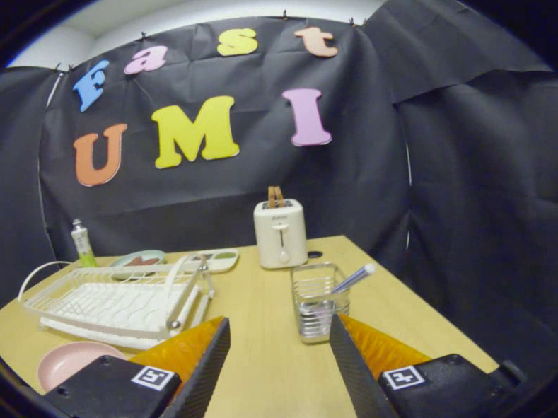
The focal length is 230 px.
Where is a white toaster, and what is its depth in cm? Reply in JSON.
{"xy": [281, 233], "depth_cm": 53.0}
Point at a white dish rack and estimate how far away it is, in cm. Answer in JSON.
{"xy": [120, 303], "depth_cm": 37.4}
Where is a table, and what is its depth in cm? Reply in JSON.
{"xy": [276, 395], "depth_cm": 19.3}
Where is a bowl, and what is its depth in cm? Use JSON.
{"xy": [139, 259], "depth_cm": 64.9}
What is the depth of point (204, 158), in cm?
78.9
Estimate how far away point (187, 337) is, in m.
0.108
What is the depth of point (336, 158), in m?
0.849
